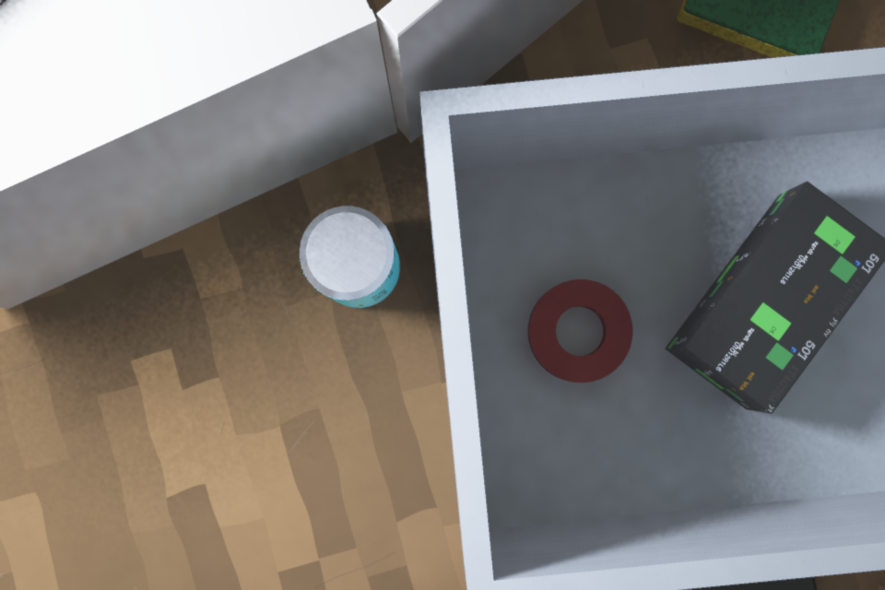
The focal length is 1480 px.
Range to the can at column 349, row 256? [millimeters] Reply in plain English. Answer: Maybe 828 mm.
please estimate depth for the spot at column 706, row 319
[millimeters] Reply in plain English. Answer: I'd estimate 882 mm.
Depth to the box at column 779, row 298, please. [millimeters] Reply in plain English. Answer: Close to 882 mm.
Tell me how far into the scene the spot at column 790, row 376 sits, measured from the camera. [millimeters] Reply in plain English. Answer: It's 880 mm away.
Estimate the true distance between the box at column 779, row 298 and the can at column 349, row 256. [millimeters] Reply in plain English. Answer: It's about 259 mm.
i need the depth for the spot at column 469, row 285
[millimeters] Reply in plain English. Answer: Approximately 959 mm.
Work out how far the spot at column 830, row 46 is from the camera's viewpoint. [millimeters] Reply in plain English. Answer: 969 mm.
